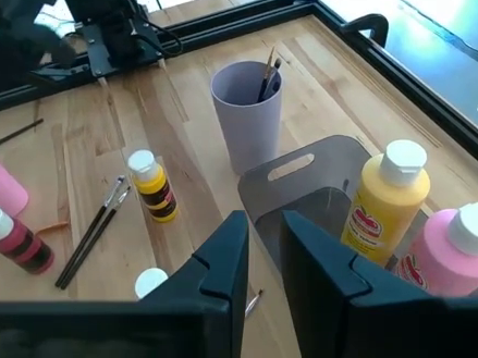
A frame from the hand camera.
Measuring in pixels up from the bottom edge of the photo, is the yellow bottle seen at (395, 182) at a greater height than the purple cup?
no
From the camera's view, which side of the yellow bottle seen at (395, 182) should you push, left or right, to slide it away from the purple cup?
left
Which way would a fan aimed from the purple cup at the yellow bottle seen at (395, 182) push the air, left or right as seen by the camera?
right
